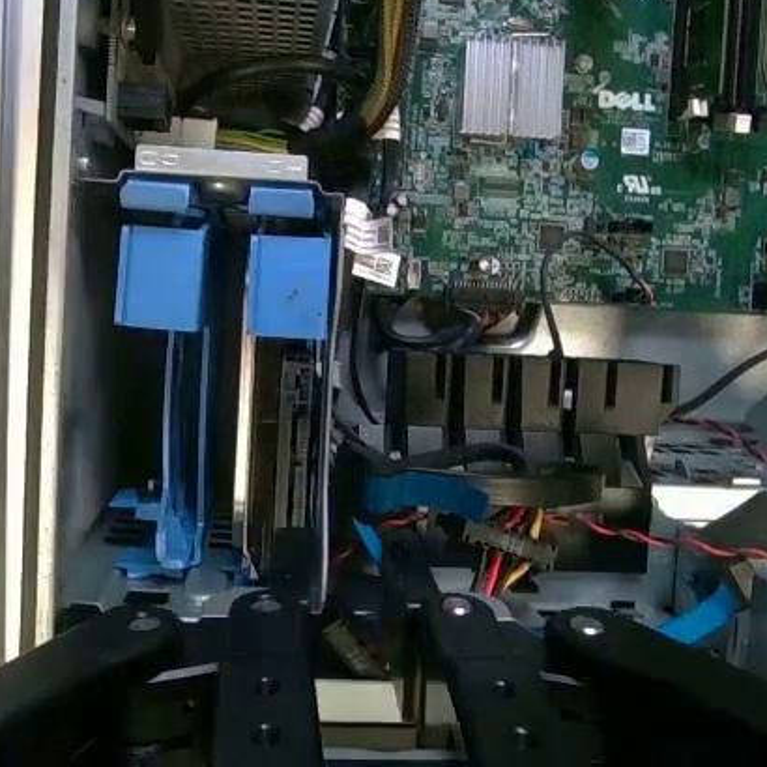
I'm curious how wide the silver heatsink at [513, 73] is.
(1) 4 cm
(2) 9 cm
1

